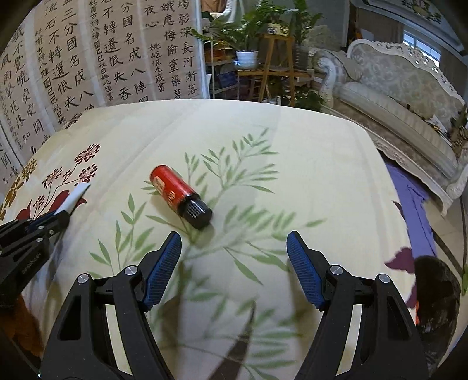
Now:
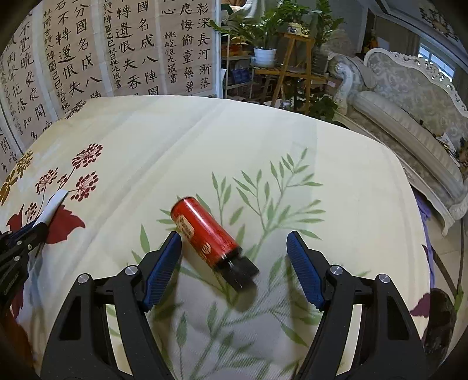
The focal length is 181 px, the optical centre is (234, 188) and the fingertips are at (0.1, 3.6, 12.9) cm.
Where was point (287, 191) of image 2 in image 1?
[245, 159]
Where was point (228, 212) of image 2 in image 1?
[195, 177]
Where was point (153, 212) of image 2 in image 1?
[138, 184]
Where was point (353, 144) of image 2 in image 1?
[315, 122]
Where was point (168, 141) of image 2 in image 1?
[152, 135]
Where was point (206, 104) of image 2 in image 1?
[185, 104]
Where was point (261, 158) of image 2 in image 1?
[225, 138]
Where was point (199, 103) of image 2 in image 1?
[179, 103]
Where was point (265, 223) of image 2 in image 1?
[223, 182]
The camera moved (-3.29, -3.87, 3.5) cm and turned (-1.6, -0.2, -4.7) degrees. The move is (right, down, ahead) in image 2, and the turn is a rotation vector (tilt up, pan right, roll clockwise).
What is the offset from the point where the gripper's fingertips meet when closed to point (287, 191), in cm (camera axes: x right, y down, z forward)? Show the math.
In image 1: (245, 159)
Lens distortion: small
Corrected for the turn = (245, 159) rotated by (1.6, 0.2, 4.7) degrees = (248, 155)
Shift in x = 248 - 287 = -39 px
Pixels from centre = 248 - 234 = 14 px
Depth = (focal length × move right - pixels from centre × move ahead) / shift = (181 × (-3.29) - 14 × 3.5) / (-39) = (-595.49 - 49) / (-39) = -644.49 / (-39) = 16.5 cm
Right of the camera = (x - centre x) × depth / focal length = (287 - 234) × 16.5 / 181 = 4.8 cm
Down from the camera = (y - centre y) × depth / focal length = (191 - 188) × 16.5 / 181 = 0.3 cm
Offset = (right, down, depth) - fingertips = (4.8, 0.3, 16.5) - (0.1, 3.6, 12.9) = (4.7, -3.3, 3.6) cm
Between the fingers? no
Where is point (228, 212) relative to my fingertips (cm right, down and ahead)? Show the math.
In image 1: (195, 177)
Lens distortion: small
Corrected for the turn = (195, 177) rotated by (1.6, 0.2, 4.7) degrees = (197, 169)
Shift in y = 169 - 212 = -43 px
Pixels from centre = 169 - 188 = -19 px
Depth = (focal length × move down - pixels from centre × move ahead) / shift = (181 × (-3.87) - (-19) × 3.5) / (-43) = (-700.47 - (-66.5)) / (-43) = -633.97 / (-43) = 14.7 cm
Right of the camera = (x - centre x) × depth / focal length = (228 - 234) × 14.7 / 181 = -0.5 cm
Down from the camera = (y - centre y) × depth / focal length = (212 - 188) × 14.7 / 181 = 1.9 cm
Offset = (right, down, depth) - fingertips = (-0.5, 1.9, 14.7) - (0.1, 3.6, 12.9) = (-0.6, -1.7, 1.8) cm
Between the fingers? no
